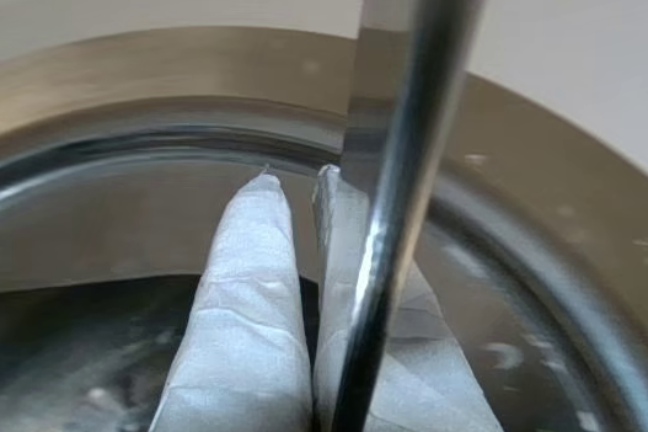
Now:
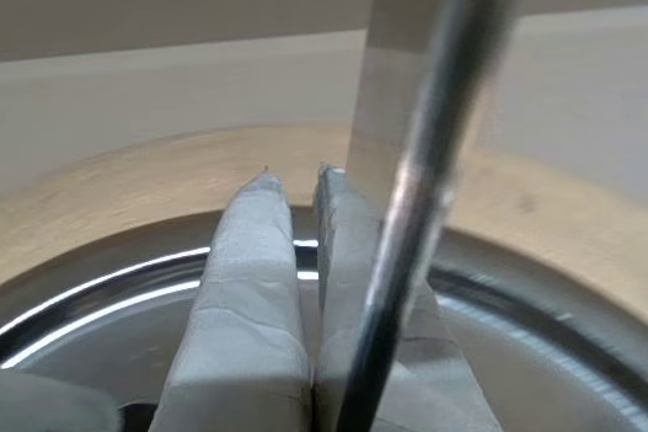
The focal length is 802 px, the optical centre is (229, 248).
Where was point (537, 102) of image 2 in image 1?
out of view
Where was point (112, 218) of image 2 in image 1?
out of view
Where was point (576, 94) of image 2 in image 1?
out of view
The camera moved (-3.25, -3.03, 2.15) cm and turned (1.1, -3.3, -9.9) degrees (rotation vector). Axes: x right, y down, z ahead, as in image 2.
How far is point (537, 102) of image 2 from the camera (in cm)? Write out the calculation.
Match in image 1: out of view, so can't triangulate
Depth: about 24.5 cm
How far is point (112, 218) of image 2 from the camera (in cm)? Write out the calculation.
Match in image 1: out of view, so can't triangulate
Depth: about 21.5 cm
